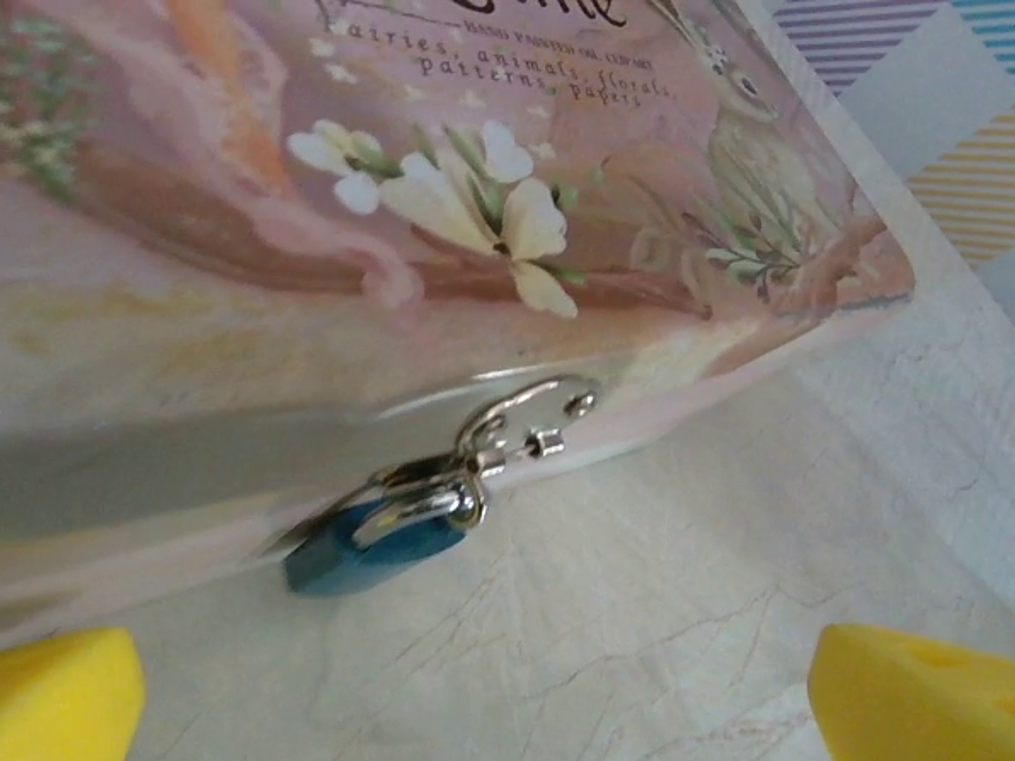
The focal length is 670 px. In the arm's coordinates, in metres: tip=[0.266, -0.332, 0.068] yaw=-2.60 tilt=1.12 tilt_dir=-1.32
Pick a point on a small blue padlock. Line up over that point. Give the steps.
Small blue padlock: pixel (370, 554)
Going straight down, the gripper lands at: (342, 714)
Offset right in the image ≈ -0.011 m (measured parallel to the ground, though from here the point appears right of the landing spot)
Offset up in the image ≈ 0.018 m
Image right, in the arm's axes = (cos(yaw), sin(yaw)) = (cos(-2.60), sin(-2.60)) = (-0.857, -0.516)
Image up, in the arm's axes = (-sin(yaw), cos(yaw)) = (0.516, -0.857)
Move = offset right × image right + offset up × image up = -0.011 × (-0.857, -0.516) + 0.018 × (0.516, -0.857) = (0.019, -0.010) m
Goal = tip + move = (0.266, -0.332) + (0.019, -0.010) = (0.285, -0.342) m
Distance to move = √(0.019² + (-0.010)²) = 0.021 m
Already lined up (within 0.02 m)? 0.021 ≥ 0.02, so no
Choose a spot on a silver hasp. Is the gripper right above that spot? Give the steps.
Silver hasp: pixel (504, 434)
Going straight down, the gripper lands at: (342, 714)
Offset right in the image ≈ -0.006 m (measured parallel to the ground, though from here the point appears right of the landing spot)
Offset up in the image ≈ 0.026 m
Image right, in the arm's axes = (cos(yaw), sin(yaw)) = (cos(-2.60), sin(-2.60)) = (-0.857, -0.516)
Image up, in the arm's axes = (-sin(yaw), cos(yaw)) = (0.516, -0.857)
Move = offset right × image right + offset up × image up = -0.006 × (-0.857, -0.516) + 0.026 × (0.516, -0.857) = (0.019, -0.019) m
Goal = tip + move = (0.266, -0.332) + (0.019, -0.019) = (0.285, -0.351) m
Distance to move = √(0.019² + (-0.019)²) = 0.027 m
Lined up (within 0.02 m)? 0.027 ≥ 0.02, so no
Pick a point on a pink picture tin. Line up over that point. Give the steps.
Pink picture tin: pixel (361, 205)
Going straight down, the gripper lands at: (342, 714)
Offset right in the image ≈ -0.036 m (measured parallel to the ground, though from here the point appears right of the landing spot)
Offset up in the image ≈ 0.036 m
Image right, in the arm's axes = (cos(yaw), sin(yaw)) = (cos(-2.60), sin(-2.60)) = (-0.857, -0.516)
Image up, in the arm's axes = (-sin(yaw), cos(yaw)) = (0.516, -0.857)
Move = offset right × image right + offset up × image up = -0.036 × (-0.857, -0.516) + 0.036 × (0.516, -0.857) = (0.049, -0.012) m
Goal = tip + move = (0.266, -0.332) + (0.049, -0.012) = (0.315, -0.344) m
Distance to move = √(0.049² + (-0.012)²) = 0.050 m
Already lined up (within 0.02 m)? 0.050 ≥ 0.02, so no
